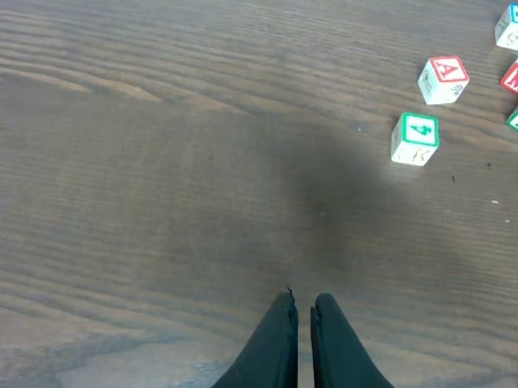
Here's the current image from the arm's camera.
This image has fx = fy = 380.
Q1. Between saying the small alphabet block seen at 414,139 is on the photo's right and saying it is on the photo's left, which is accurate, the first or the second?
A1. the first

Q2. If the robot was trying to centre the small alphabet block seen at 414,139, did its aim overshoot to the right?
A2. no

